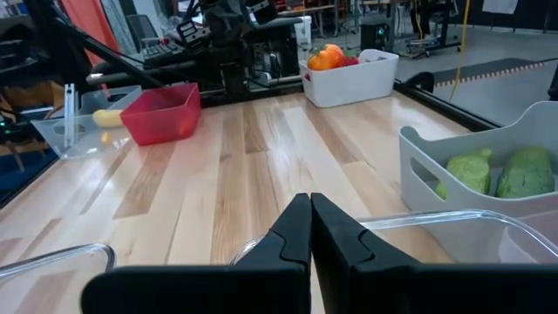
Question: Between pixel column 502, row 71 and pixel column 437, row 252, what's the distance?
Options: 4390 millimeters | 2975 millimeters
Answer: 4390 millimeters

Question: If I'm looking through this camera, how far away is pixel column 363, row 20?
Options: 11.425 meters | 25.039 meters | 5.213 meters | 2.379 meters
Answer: 5.213 meters

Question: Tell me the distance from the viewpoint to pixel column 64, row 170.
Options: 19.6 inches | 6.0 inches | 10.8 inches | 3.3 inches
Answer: 19.6 inches

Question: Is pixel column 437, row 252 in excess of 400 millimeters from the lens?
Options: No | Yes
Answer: No

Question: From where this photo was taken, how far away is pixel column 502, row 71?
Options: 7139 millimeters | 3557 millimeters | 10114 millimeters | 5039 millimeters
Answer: 3557 millimeters

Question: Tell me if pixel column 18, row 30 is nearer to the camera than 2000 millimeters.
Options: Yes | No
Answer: Yes

